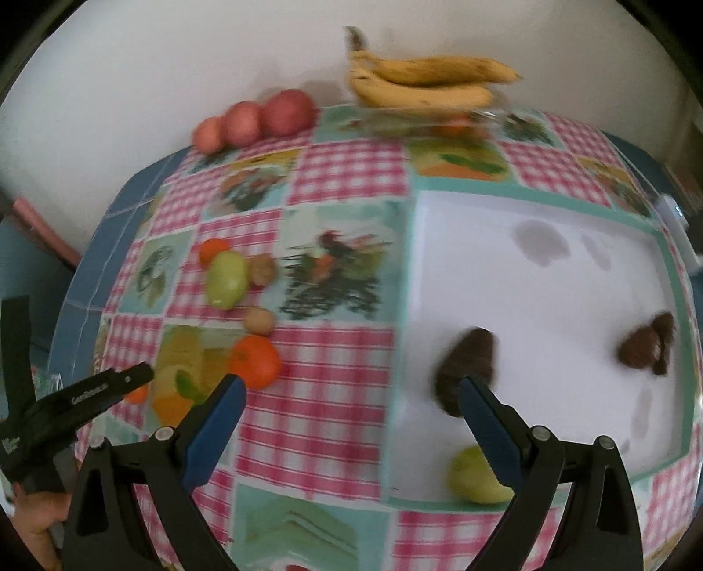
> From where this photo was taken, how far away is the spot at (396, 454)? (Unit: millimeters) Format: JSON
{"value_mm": 153}
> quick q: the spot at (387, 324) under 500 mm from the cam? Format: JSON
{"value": true}
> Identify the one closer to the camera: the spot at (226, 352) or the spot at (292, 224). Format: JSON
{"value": "spot at (226, 352)"}
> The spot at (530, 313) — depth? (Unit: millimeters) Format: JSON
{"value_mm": 168}
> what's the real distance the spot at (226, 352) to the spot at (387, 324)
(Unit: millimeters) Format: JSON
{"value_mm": 137}
